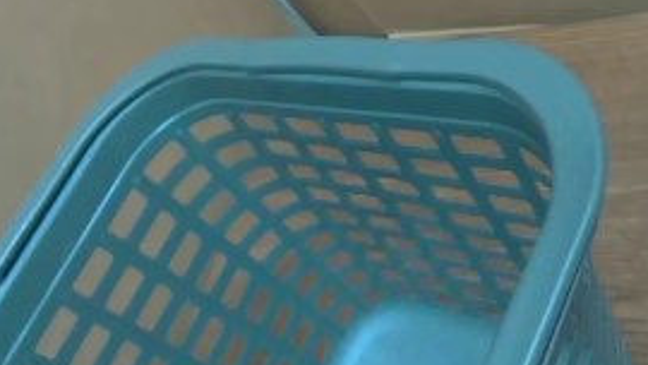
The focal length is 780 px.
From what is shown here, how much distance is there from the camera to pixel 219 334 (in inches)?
19.73

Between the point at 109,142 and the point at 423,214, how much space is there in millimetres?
181

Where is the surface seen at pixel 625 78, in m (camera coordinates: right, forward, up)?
(0.241, 0.601, 0.083)

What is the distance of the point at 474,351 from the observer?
0.525 m

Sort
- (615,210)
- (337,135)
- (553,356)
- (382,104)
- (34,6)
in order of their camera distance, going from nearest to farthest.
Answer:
(553,356)
(382,104)
(337,135)
(615,210)
(34,6)

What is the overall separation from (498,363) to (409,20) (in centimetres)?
61.9

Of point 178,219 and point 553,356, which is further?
point 178,219

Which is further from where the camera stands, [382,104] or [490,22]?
[490,22]

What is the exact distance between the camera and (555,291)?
228 mm

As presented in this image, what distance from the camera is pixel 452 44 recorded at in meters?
0.312

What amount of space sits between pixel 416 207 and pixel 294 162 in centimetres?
8.0

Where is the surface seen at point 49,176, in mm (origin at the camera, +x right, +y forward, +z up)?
(-148, 442, 3)

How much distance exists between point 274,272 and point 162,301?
78 mm

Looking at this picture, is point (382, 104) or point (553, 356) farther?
point (382, 104)

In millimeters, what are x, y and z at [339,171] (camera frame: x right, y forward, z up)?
(10, 433, 6)

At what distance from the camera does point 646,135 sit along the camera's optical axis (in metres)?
0.562

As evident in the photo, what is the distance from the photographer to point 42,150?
0.650 meters

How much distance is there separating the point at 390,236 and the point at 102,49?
353 mm

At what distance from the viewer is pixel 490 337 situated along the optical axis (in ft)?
1.699

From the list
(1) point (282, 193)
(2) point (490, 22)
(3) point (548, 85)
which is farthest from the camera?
(2) point (490, 22)

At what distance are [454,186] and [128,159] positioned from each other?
7.64 inches

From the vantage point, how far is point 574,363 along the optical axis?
0.294 metres

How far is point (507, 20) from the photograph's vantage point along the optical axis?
2.425ft
